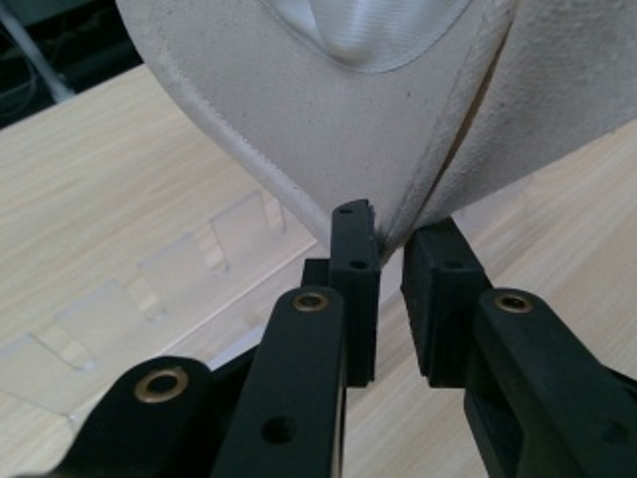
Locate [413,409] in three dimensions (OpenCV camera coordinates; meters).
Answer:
(0.048, 0.085, 0.211)

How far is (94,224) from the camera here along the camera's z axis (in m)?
0.313

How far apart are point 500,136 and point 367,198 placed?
5.2 cm

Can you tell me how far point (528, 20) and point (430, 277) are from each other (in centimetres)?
4.7

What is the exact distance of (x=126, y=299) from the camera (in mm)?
210

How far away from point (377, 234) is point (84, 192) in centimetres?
29.3

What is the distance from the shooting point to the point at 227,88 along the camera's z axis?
17.8 centimetres

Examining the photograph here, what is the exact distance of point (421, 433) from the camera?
0.670ft

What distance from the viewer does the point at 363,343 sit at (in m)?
0.084

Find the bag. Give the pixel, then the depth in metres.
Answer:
(355, 120), 0.134 metres

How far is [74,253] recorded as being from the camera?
0.299 meters

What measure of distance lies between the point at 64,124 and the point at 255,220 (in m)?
0.253

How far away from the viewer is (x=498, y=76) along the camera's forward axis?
0.073 metres

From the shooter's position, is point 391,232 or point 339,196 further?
point 339,196

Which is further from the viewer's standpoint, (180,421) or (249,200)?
(249,200)

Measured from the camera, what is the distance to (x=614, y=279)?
0.235m

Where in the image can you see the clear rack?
[124, 307]

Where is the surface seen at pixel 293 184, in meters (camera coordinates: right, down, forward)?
(-0.009, -0.022, 0.174)
